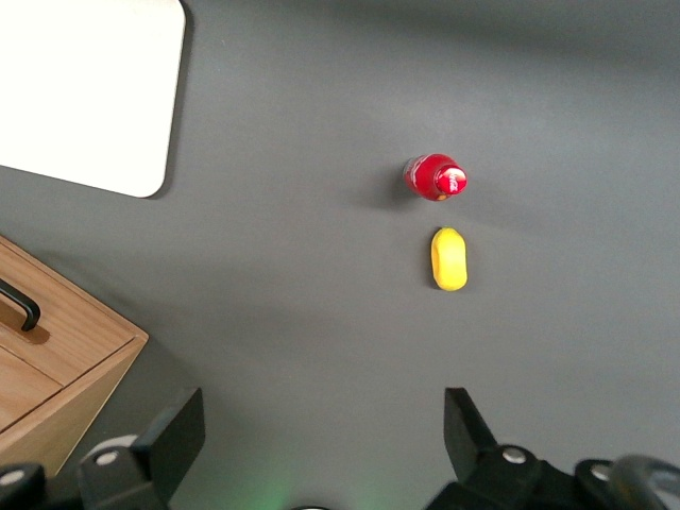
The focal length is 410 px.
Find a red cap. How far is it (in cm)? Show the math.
Position in the image: (449, 180)
Endpoints: (436, 181), (466, 181)
Span in pixels = 466 − 436 = 30 px
Actual span ≈ 2.9 cm
Depth = focal length × actual span / span in pixels = 410 × 2.9 / 30 = 39.6 cm
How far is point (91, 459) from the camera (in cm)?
9.6
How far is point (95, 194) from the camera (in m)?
0.560
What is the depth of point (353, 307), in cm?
58.6
